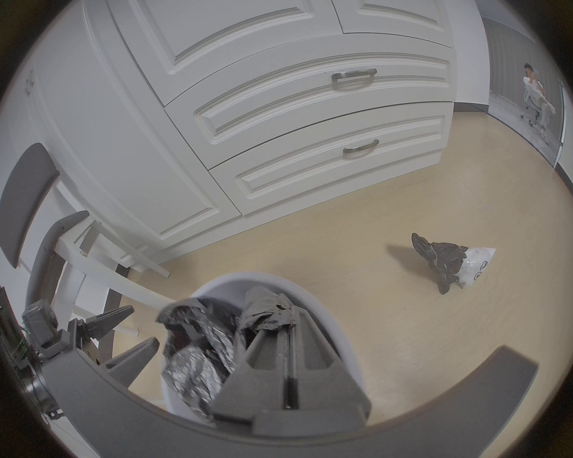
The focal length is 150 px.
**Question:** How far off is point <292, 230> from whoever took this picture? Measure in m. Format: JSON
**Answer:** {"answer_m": 0.494}

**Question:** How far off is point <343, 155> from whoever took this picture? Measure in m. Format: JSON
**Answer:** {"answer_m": 0.384}

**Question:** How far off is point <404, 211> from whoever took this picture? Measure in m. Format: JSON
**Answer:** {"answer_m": 0.392}

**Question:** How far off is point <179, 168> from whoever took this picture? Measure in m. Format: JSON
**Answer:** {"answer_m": 0.329}

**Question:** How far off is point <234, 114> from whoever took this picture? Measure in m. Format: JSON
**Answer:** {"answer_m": 0.268}

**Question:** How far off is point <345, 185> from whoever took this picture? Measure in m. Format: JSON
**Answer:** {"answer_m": 0.473}

